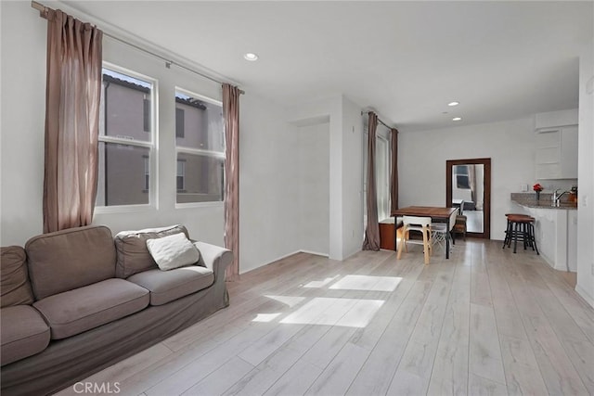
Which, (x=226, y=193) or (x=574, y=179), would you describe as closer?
(x=226, y=193)

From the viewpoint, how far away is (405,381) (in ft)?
5.26

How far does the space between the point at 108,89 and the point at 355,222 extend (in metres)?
3.94

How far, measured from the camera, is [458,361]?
5.86 feet

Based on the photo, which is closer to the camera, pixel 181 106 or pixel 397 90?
pixel 181 106

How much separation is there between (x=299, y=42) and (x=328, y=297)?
2.67 m

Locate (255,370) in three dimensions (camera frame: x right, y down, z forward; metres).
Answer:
(-0.27, 1.13, 1.72)

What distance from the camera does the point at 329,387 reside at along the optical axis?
5.13ft

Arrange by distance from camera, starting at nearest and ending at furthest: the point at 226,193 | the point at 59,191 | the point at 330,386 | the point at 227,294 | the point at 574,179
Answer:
the point at 330,386 < the point at 59,191 < the point at 227,294 < the point at 226,193 < the point at 574,179

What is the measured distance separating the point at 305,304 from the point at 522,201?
572 centimetres

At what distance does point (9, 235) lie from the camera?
195 centimetres

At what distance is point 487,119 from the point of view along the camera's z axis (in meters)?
5.67

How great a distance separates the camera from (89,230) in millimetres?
2180

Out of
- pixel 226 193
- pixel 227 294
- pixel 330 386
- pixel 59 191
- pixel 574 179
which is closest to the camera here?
pixel 330 386

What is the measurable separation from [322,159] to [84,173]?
3.52 m

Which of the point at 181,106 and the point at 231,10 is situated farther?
the point at 181,106

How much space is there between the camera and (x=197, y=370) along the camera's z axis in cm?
172

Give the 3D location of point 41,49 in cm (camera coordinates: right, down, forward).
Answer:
(-203, -118, 209)

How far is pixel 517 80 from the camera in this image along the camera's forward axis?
3646 millimetres

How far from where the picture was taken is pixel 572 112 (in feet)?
16.4

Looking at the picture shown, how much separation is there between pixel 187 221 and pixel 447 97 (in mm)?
4428

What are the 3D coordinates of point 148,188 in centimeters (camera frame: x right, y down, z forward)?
(-160, -10, 283)

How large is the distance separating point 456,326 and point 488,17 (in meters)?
2.66
